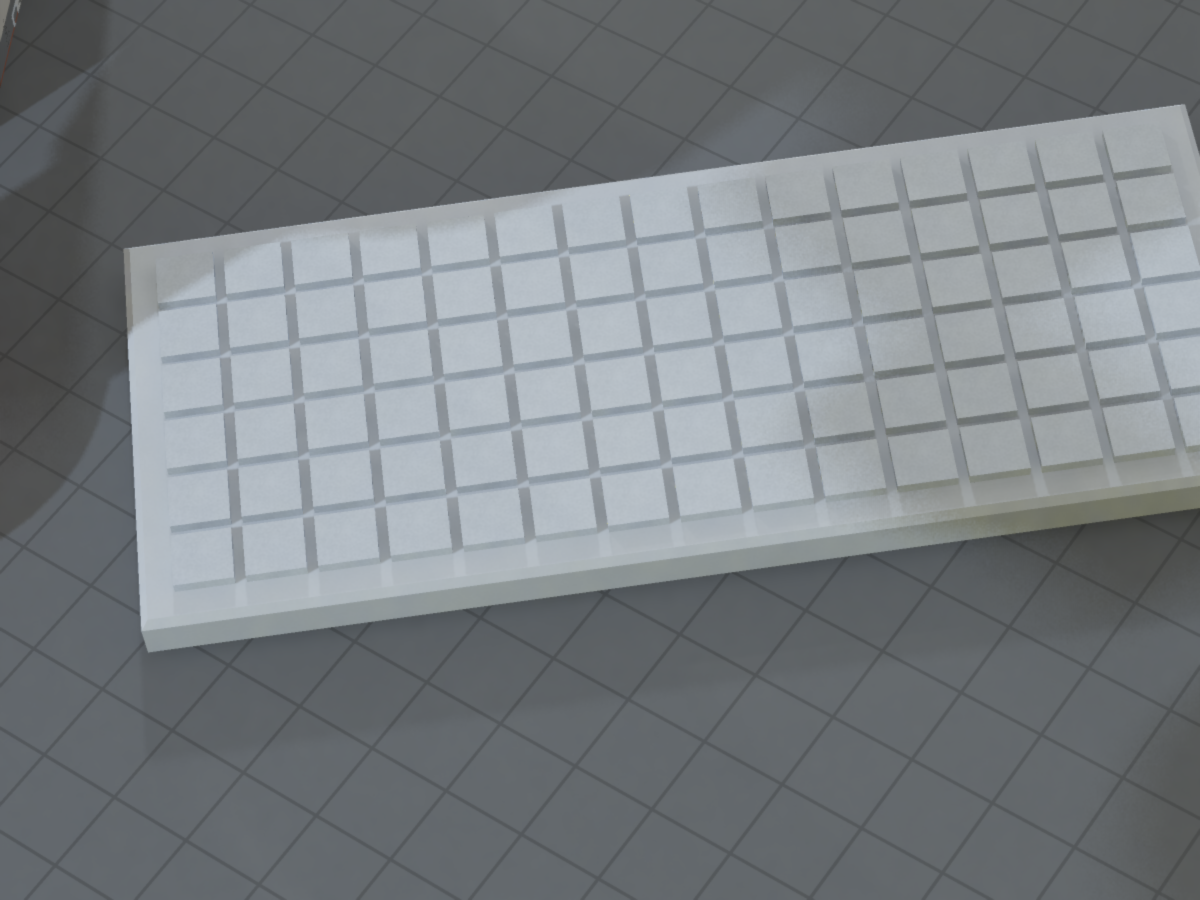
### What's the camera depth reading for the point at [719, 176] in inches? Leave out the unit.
39.6

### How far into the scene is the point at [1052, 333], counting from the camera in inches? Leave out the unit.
37.8

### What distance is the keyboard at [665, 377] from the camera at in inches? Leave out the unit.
37.9

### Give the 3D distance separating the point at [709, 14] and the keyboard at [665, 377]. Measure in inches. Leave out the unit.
5.9

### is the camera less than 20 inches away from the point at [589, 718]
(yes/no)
No

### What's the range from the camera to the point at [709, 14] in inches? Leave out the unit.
41.8

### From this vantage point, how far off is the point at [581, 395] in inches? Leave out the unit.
38.0

